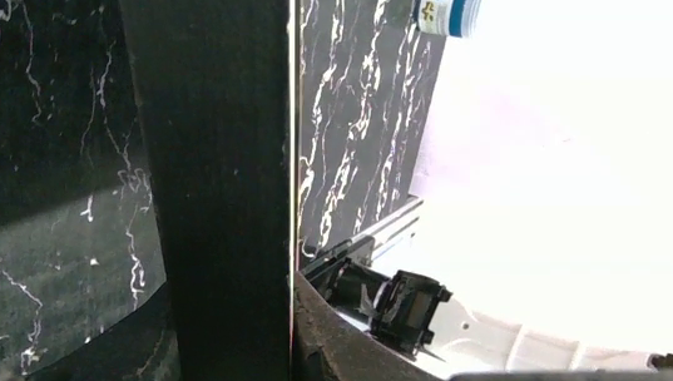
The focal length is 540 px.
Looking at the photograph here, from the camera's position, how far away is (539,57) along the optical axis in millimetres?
783

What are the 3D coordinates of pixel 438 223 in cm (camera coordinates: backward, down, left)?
(-90.1, 5.4, -15.7)

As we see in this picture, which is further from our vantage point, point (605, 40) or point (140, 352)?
point (605, 40)

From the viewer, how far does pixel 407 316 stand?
1.942ft

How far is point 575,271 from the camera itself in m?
0.83

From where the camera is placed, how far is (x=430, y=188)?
89.3 cm

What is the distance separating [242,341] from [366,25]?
485 millimetres

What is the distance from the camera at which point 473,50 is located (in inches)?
32.17

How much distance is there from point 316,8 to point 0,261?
30.7 centimetres

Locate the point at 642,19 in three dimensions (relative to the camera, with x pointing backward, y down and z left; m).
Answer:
(-0.727, -0.207, -0.366)

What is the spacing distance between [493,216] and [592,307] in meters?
0.18

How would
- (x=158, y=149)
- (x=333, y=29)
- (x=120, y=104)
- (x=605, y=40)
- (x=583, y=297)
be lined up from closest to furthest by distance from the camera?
(x=158, y=149) → (x=120, y=104) → (x=333, y=29) → (x=605, y=40) → (x=583, y=297)

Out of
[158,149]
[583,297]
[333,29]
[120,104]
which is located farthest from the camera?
[583,297]

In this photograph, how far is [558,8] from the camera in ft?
2.50

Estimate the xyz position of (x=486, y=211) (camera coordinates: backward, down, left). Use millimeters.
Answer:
(-862, 33, -222)

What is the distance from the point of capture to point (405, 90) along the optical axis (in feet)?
2.27

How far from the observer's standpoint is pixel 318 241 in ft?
1.95

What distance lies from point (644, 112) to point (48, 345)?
740 mm

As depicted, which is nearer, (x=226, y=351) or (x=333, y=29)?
(x=226, y=351)

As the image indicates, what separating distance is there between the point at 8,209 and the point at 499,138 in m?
0.71

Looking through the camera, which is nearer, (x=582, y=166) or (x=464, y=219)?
(x=582, y=166)

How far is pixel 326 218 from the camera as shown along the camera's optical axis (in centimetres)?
59.5

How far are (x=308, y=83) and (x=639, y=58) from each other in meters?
0.48
